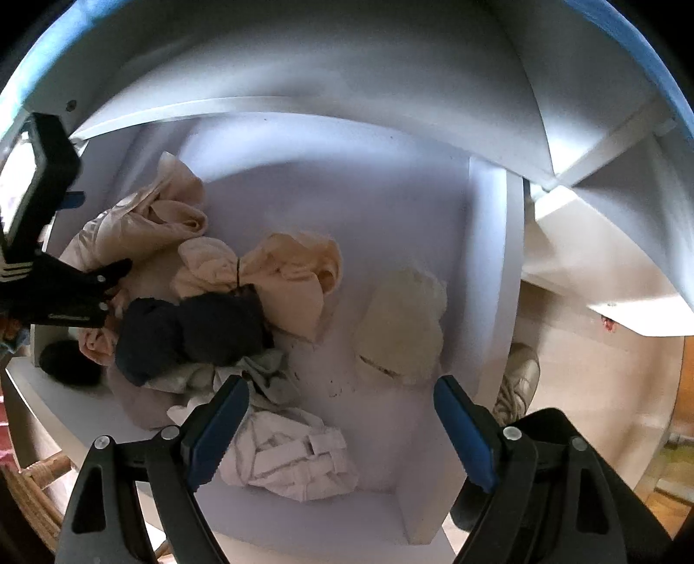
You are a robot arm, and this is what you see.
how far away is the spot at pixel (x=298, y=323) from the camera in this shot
Around 20.7cm
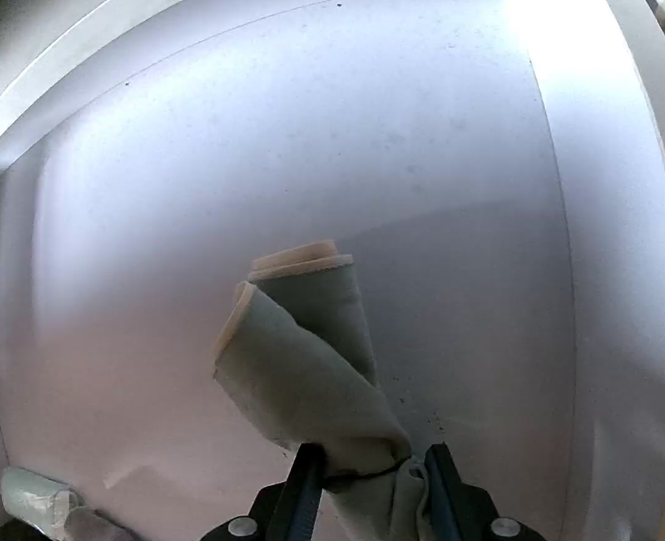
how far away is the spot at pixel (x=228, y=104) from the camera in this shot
Around 18.2cm
